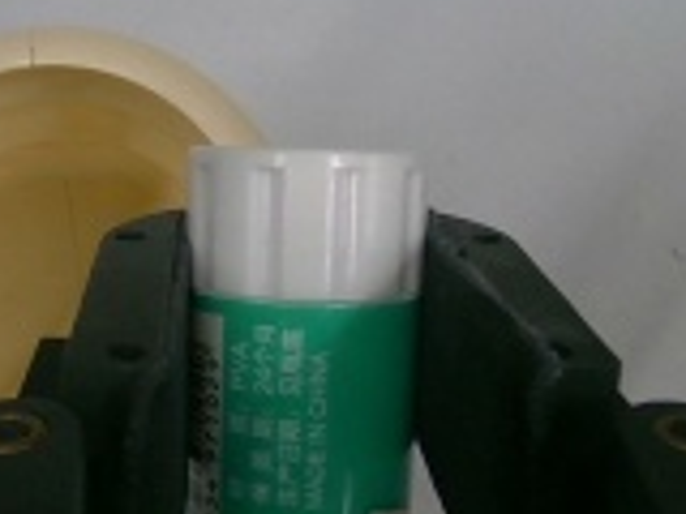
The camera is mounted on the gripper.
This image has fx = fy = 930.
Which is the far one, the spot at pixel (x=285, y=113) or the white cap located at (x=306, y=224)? The spot at pixel (x=285, y=113).
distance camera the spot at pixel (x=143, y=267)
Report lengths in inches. 3.8 in.
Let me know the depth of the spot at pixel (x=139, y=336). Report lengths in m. 0.084 m.
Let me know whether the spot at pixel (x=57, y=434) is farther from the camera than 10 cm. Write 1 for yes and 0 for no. 0
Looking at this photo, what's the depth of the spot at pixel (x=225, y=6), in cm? 29.9 cm.
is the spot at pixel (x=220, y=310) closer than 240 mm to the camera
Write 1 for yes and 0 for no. 1
